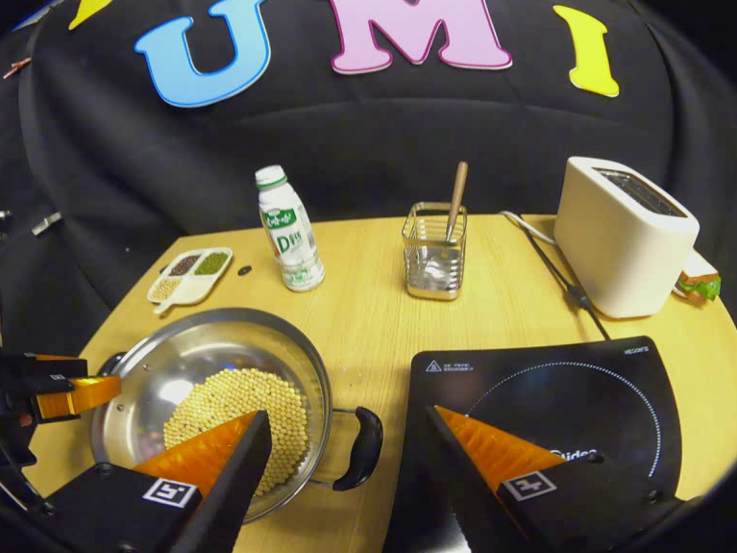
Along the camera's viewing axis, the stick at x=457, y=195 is 39.9 centimeters out.
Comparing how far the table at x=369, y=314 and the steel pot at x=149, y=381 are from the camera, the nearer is the steel pot.
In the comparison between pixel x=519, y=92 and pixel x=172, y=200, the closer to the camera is pixel x=519, y=92.
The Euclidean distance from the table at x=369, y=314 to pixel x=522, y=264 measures 25.2 centimeters.
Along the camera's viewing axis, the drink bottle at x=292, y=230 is 39.2 centimeters out.
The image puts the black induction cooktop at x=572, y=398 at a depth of 20.8 centimeters.
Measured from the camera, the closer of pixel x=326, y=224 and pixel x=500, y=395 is pixel x=500, y=395.
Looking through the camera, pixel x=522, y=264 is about 43.8 centimeters away.
